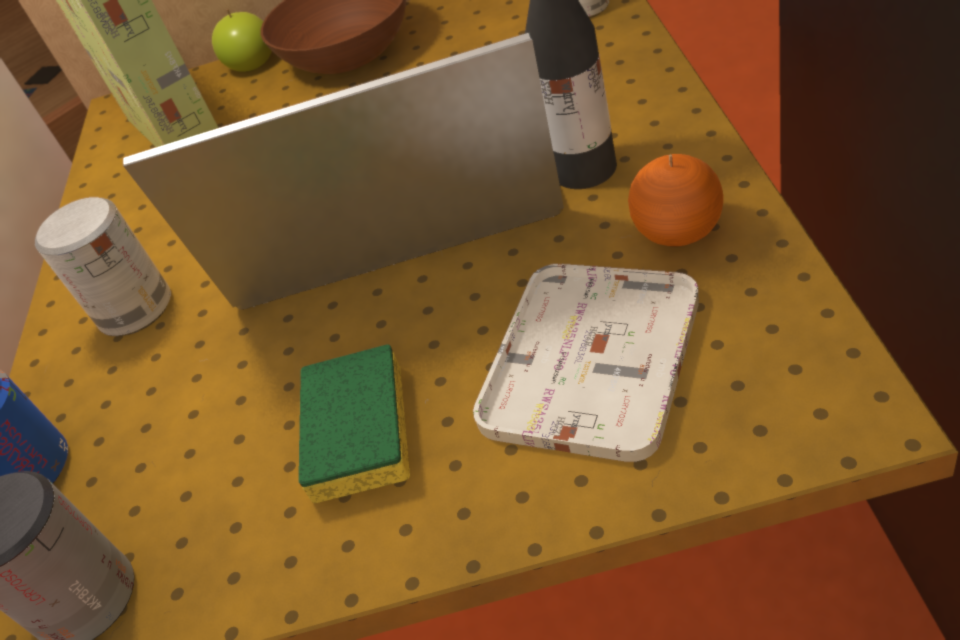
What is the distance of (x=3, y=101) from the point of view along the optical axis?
3.740ft

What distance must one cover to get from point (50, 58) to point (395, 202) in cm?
171.2

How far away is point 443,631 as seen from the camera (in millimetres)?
1563

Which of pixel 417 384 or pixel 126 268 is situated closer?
pixel 417 384

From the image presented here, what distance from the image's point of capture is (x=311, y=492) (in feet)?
2.101

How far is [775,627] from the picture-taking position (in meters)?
1.434

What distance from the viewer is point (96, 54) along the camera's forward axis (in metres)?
1.015

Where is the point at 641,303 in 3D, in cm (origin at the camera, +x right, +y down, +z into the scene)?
(12.6, -1.3, 70.8)

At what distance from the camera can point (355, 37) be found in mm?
1011

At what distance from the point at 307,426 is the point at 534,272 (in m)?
0.231

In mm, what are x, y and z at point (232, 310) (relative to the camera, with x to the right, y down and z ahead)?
(-225, -9, 827)

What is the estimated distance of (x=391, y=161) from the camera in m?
0.713

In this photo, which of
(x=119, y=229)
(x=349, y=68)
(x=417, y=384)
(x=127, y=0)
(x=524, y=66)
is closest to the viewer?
(x=524, y=66)

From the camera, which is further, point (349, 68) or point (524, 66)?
point (349, 68)

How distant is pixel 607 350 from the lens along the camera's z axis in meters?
0.683

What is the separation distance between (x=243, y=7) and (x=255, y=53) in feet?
0.274

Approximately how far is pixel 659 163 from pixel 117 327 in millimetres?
500
